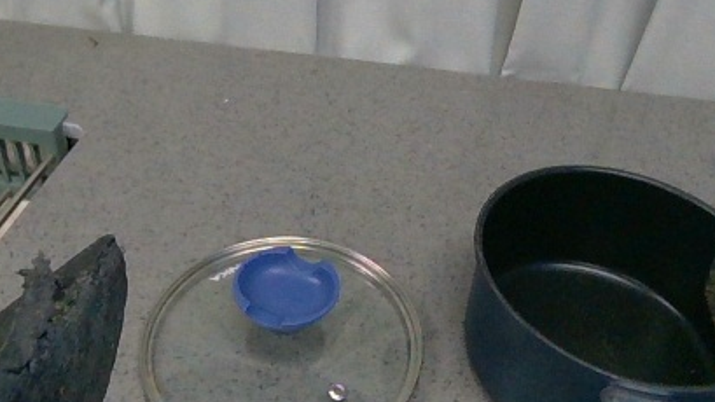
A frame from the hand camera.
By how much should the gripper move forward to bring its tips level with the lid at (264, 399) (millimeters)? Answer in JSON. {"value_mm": 184}
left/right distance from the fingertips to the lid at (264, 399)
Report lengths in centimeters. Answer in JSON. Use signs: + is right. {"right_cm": -6}
